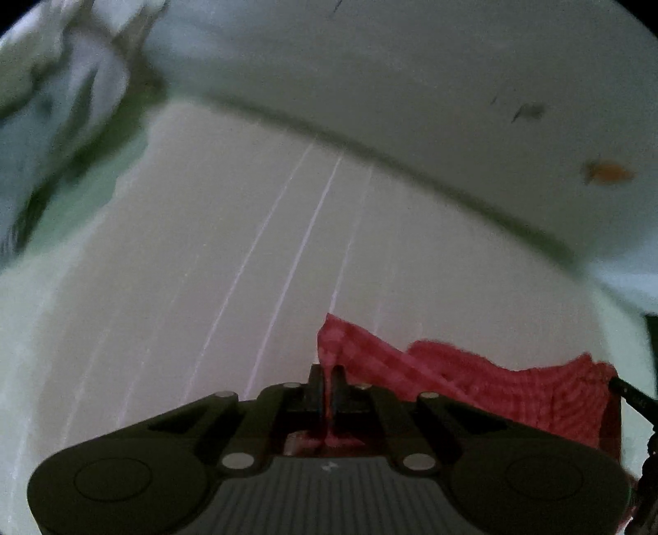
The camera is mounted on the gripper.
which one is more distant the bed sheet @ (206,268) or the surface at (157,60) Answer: the surface at (157,60)
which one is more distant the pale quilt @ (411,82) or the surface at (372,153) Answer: the surface at (372,153)
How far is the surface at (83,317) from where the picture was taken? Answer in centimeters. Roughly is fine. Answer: 18 cm
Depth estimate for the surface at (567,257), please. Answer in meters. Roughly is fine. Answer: 0.40 m
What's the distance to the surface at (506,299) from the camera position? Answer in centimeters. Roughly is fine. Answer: 31 cm
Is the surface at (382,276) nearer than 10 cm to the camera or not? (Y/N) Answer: N
